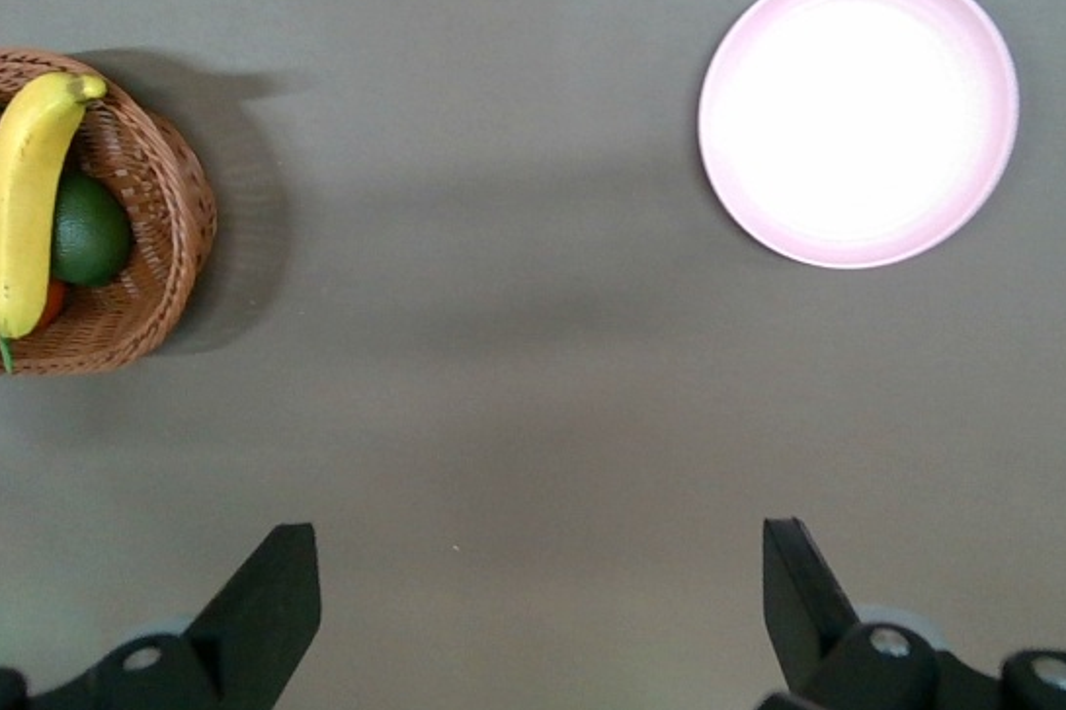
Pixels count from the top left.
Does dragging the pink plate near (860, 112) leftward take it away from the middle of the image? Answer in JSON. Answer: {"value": "no"}
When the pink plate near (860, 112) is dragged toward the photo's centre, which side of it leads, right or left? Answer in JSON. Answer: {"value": "left"}
